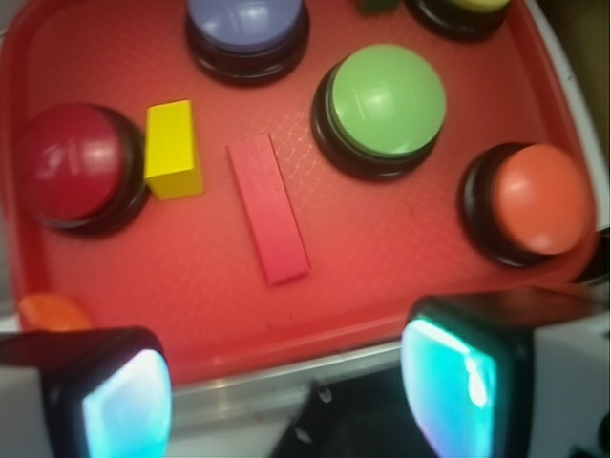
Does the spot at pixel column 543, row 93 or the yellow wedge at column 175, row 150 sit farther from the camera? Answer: spot at pixel column 543, row 93
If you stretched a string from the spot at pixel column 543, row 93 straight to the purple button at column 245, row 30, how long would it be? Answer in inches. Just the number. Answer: 9.2
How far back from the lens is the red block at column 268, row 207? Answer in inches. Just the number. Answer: 7.9
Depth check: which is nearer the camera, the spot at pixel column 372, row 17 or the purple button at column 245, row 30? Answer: purple button at column 245, row 30
